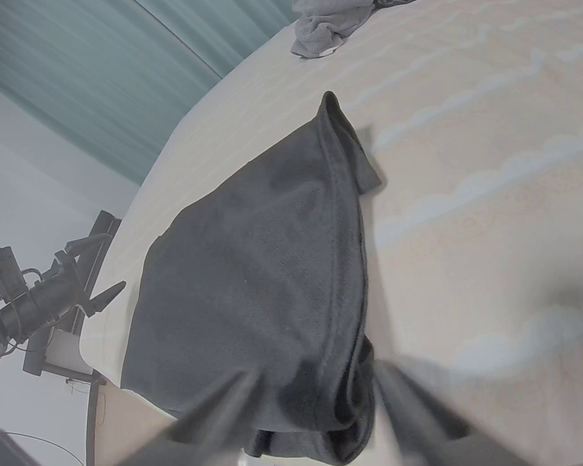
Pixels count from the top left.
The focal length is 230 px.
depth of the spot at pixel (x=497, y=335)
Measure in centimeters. 6.6 cm
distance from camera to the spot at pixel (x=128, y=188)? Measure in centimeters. 228.2 cm
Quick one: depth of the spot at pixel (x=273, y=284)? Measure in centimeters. 15.9 cm
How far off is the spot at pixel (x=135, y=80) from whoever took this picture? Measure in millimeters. 1417 mm
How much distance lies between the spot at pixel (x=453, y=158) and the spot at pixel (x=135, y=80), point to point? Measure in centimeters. 213.5 cm
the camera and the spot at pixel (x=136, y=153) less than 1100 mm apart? no
